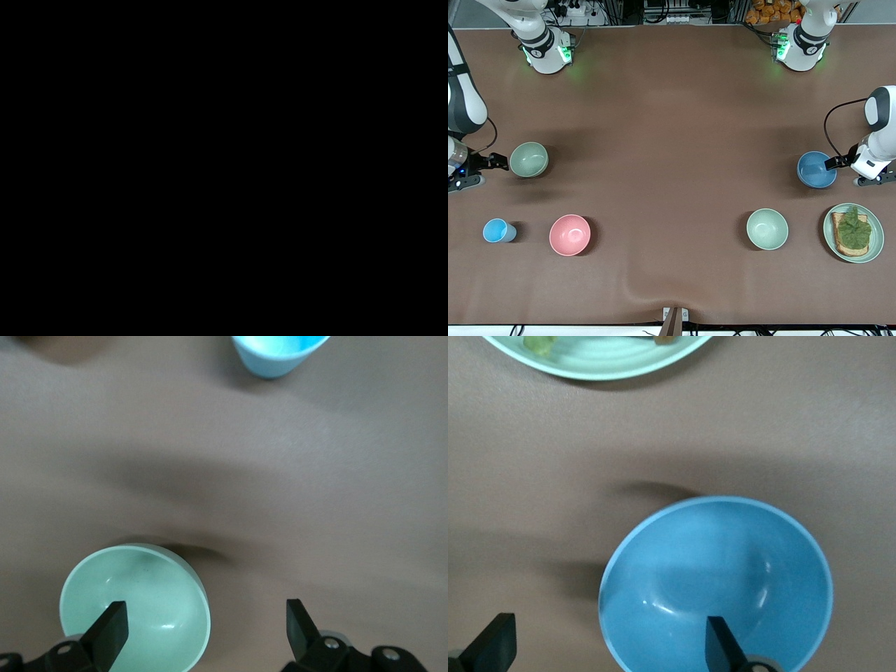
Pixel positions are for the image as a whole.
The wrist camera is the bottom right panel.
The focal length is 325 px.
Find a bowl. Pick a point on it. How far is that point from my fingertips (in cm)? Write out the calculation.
Where the fingertips would meet: pixel (611, 633), depth: about 16.4 cm
Bowl: pixel (717, 591), depth: about 24.0 cm
Ahead = object depth - fingertip depth = 24.0 - 16.4 = 7.6 cm
Right of the fingertips: about 7.4 cm
Down from the fingertips: about -0.3 cm
Straight-line distance = sqrt(ahead^2 + right^2 + down^2) = sqrt(7.6^2 + 7.4^2 + (-0.3)^2) = 10.6 cm
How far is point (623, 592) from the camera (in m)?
0.219
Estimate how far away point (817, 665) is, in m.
0.260
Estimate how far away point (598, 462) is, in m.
0.223
